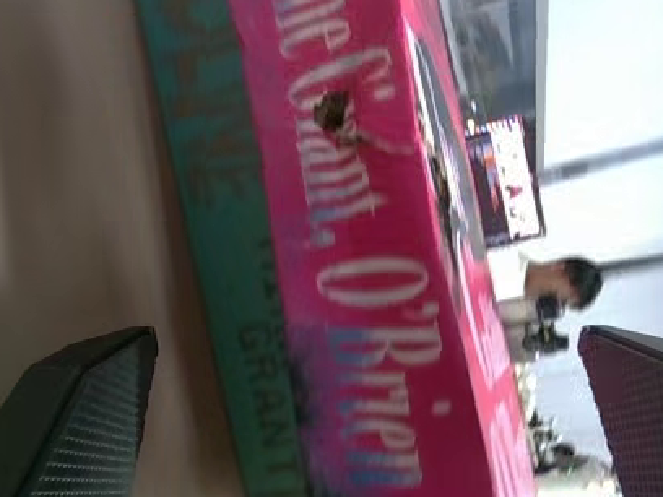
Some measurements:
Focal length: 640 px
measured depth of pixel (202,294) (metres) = 0.15
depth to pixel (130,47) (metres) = 0.15
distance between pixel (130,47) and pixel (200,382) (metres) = 0.08
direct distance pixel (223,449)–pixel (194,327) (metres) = 0.03
